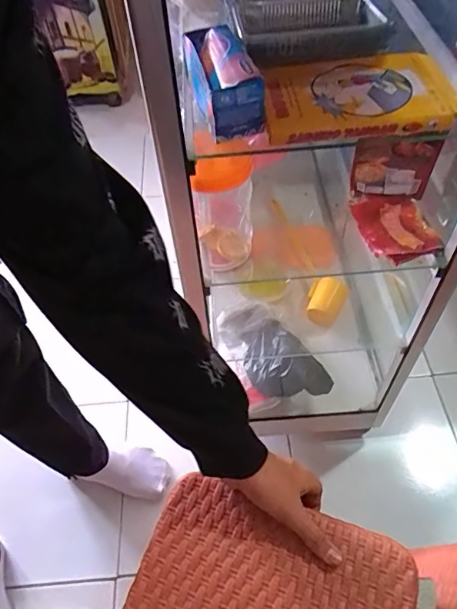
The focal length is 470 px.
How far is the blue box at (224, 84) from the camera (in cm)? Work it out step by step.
Edge pixels: (212, 27), (239, 138)
Physical size: about 12.4 cm
Size in pixels = sqrt((239 - 212)^2 + (138 - 27)^2) = 114 px
Distance = focal length * physical size / size in pixels = 470 * 12.4 / 114 = 51.1 cm
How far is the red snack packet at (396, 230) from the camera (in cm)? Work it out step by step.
Edge pixels: (350, 200), (441, 249)
Physical size: about 15.1 cm
Size in pixels = sqrt((441 - 350)^2 + (249 - 200)^2) = 103 px
Distance = focal length * physical size / size in pixels = 470 * 15.1 / 103 = 68.9 cm
